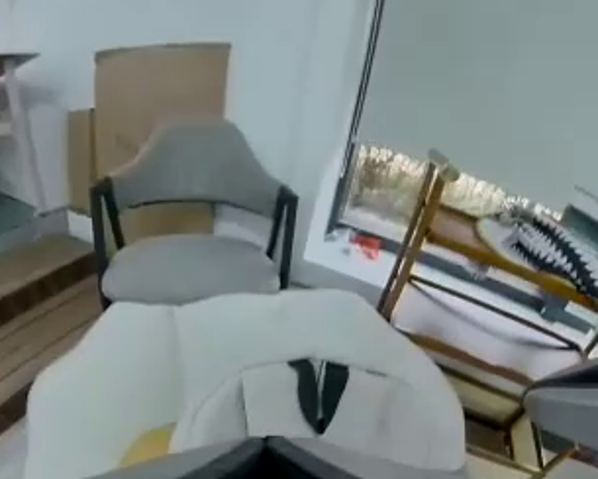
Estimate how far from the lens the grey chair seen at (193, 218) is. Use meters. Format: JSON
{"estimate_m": 1.085}
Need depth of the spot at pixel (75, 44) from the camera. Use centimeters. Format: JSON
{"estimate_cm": 105.2}
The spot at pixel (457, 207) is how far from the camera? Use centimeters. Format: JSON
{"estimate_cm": 106.7}
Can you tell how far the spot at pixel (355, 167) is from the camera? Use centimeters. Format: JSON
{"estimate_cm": 113.9}
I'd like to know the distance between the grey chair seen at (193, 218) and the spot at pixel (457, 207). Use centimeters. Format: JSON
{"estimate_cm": 98.9}
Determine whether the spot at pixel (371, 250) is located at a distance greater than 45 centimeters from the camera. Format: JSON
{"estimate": true}
